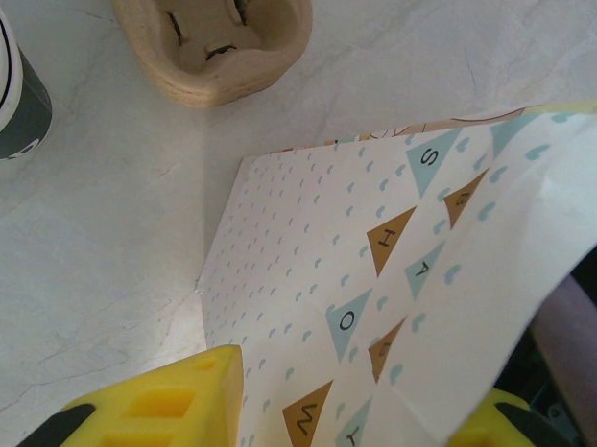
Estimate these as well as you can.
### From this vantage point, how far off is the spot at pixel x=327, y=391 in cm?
8.5 cm.

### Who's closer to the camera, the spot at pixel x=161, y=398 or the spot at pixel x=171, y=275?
The spot at pixel x=161, y=398.

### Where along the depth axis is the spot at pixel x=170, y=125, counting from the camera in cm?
27.5 cm.

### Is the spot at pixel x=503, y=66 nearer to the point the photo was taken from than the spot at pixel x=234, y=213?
No.

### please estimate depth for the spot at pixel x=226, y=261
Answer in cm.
23.2 cm.

